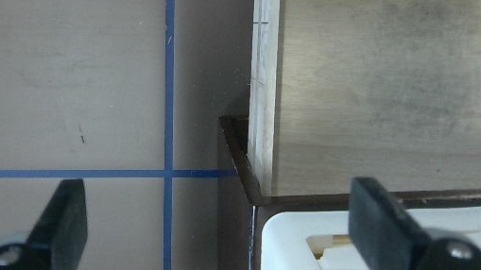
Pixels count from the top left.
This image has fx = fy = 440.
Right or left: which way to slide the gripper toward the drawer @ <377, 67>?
Right, no doubt.
